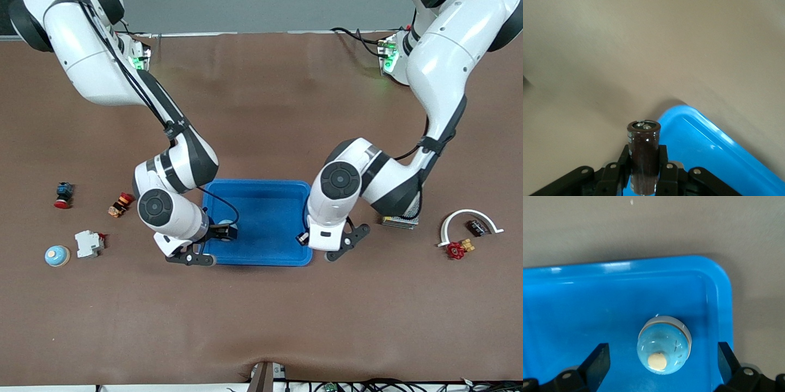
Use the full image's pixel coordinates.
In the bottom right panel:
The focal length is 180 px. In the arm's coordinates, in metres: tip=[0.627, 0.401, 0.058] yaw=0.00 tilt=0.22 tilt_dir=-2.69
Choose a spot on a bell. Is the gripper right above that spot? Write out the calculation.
Bell: pixel (664, 343)
Spot straight below the gripper: (672, 326)
Error right in the image ≈ -0.006 m
Error up in the image ≈ -0.013 m
Image right, in the arm's axes = (cos(yaw), sin(yaw)) = (cos(0.00), sin(0.00)) = (1.000, 0.000)
Image up, in the arm's axes = (-sin(yaw), cos(yaw)) = (0.000, 1.000)
Move = error right * image right + error up * image up = -0.006 * (1.000, 0.000) + (-0.013) * (0.000, 1.000) = (-0.006, -0.013) m
New position = tip + move = (0.627, 0.401) + (-0.006, -0.013) = (0.621, 0.388) m
Length of the move = sqrt((-0.006)^2 + (-0.013)^2) = 0.014 m
Lined up (within 0.02 m)? 0.014 < 0.02, so yes
